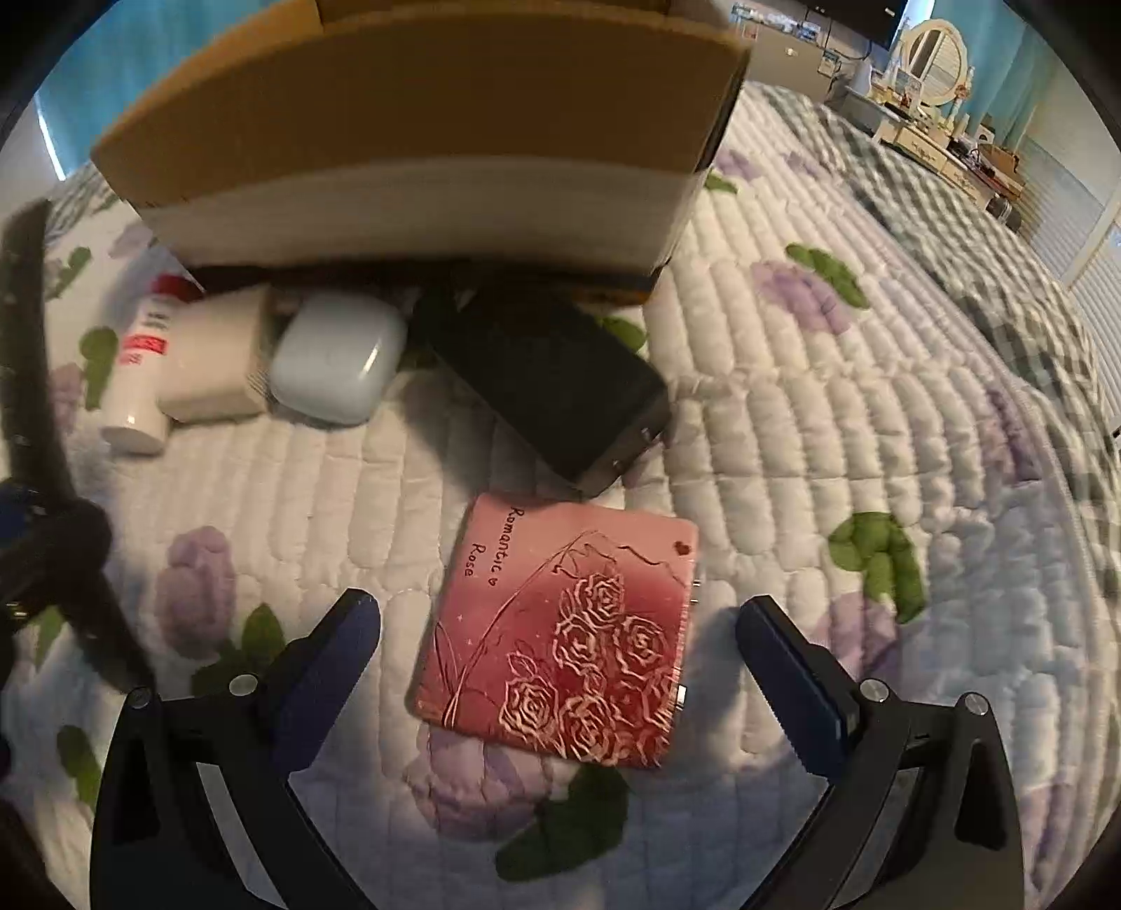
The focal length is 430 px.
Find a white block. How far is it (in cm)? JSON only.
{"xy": [218, 365], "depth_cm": 11.9}
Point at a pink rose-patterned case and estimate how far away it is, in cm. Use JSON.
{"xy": [568, 631], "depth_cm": 10.5}
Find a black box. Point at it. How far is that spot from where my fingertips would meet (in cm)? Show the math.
Where the fingertips would meet: at (564, 589), depth: about 12.9 cm
Black box: at (554, 386), depth: about 11.2 cm
Forward = object depth - fingertip depth = 11.2 - 12.9 = -1.7 cm
Right of the fingertips: about -0.3 cm
Down from the fingertips: about -5.9 cm
Distance = sqrt(forward^2 + right^2 + down^2) = sqrt((-1.7)^2 + (-0.3)^2 + (-5.9)^2) = 6.1 cm
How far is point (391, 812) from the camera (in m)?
0.09
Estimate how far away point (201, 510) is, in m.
0.12
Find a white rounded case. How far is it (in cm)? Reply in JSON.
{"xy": [337, 358], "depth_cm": 12.8}
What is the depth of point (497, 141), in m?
0.09
